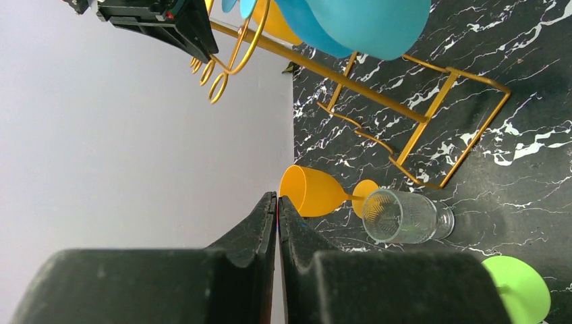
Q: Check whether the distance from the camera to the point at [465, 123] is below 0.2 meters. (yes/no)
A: no
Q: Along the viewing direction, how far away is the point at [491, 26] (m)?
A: 0.394 meters
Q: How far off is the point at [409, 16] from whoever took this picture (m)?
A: 0.278 meters
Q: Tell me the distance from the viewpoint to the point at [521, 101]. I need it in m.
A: 0.350 meters
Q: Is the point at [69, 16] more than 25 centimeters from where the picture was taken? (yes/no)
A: yes
